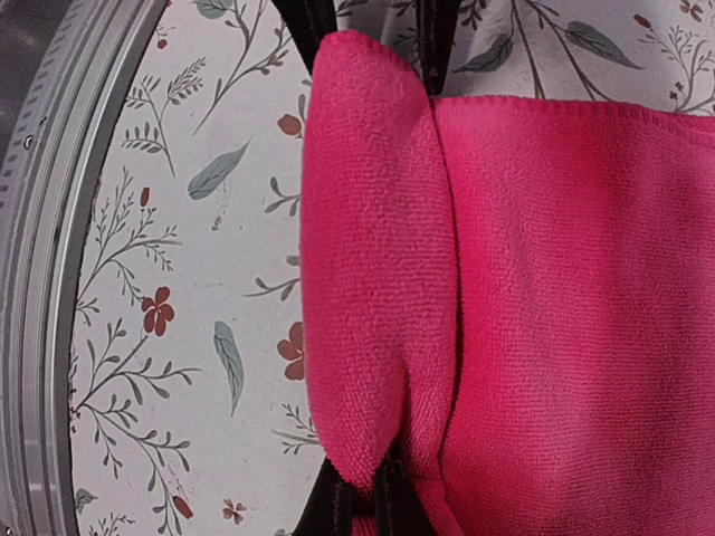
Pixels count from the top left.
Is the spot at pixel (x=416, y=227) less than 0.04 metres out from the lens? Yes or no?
No

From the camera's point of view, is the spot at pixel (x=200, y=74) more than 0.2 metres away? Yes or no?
No

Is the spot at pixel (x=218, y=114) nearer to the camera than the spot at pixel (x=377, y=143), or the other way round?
The spot at pixel (x=377, y=143)

